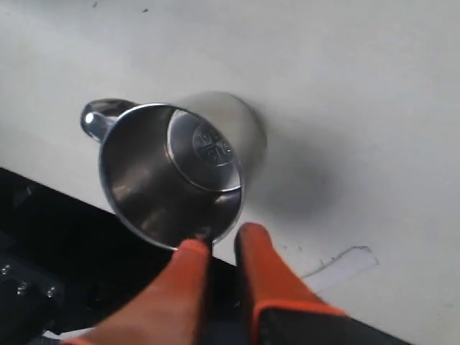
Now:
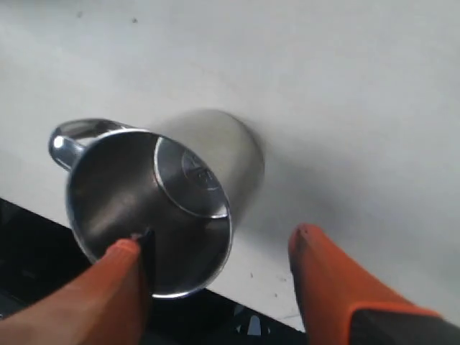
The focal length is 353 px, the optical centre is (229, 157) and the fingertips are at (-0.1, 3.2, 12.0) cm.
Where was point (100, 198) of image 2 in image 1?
[125, 168]
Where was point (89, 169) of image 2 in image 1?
[117, 140]
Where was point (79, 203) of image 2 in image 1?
[109, 171]
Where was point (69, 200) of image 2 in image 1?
[100, 168]
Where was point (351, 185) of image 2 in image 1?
[344, 161]
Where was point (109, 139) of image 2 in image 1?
[135, 113]
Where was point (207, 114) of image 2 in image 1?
[215, 95]
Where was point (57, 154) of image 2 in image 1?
[89, 128]
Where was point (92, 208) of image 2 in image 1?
[118, 176]
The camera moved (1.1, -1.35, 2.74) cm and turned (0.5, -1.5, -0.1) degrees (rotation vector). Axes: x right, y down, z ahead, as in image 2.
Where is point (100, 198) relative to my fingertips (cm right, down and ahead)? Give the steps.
In image 1: (125, 168)
Lens distortion: small
With the camera's turn undone = (125, 168) rotated by (-0.5, 1.5, 0.1) degrees = (135, 171)
Parallax in x = 135 − 100 = 35 px
Pixels from centre = 135 − 229 = -94 px
Depth = (focal length × move right − pixels from centre × move ahead) ÷ parallax = (353 × 1.1 − (-94) × 2.74) ÷ 35 = (388.3 − (-257.56)) ÷ 35 = 645.86 ÷ 35 = 18.5 cm
Right of the camera = (x − centre x) × depth ÷ focal length = (100 − 229) × 18.5 ÷ 353 = -6.8 cm
Down from the camera = (y − centre y) × depth ÷ focal length = (198 − 157) × 18.5 ÷ 353 = 2.1 cm
From the fingertips = (right, down, depth) − fingertips = (-6.8, 2.1, 18.5) − (-0.1, 3.2, 12.0) = (-6.7, -1.1, 6.5) cm
Would the fingertips close on that exact spot? no
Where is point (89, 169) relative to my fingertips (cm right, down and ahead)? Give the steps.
In image 1: (117, 140)
Lens distortion: small
With the camera's turn undone = (117, 140) rotated by (-0.5, 1.5, 0.1) degrees = (127, 143)
Parallax in x = 127 − 89 = 38 px
Pixels from centre = 127 − 229 = -102 px
Depth = (focal length × move right − pixels from centre × move ahead) ÷ parallax = (353 × 1.1 − (-102) × 2.74) ÷ 38 = (388.3 − (-279.48)) ÷ 38 = 667.78 ÷ 38 = 17.6 cm
Right of the camera = (x − centre x) × depth ÷ focal length = (89 − 229) × 17.6 ÷ 353 = -7.0 cm
Down from the camera = (y − centre y) × depth ÷ focal length = (169 − 157) × 17.6 ÷ 353 = 0.6 cm
From the fingertips = (right, down, depth) − fingertips = (-7.0, 0.6, 17.6) − (-0.1, 3.2, 12.0) = (-6.9, -2.6, 5.6) cm
Would the fingertips close on that exact spot? no
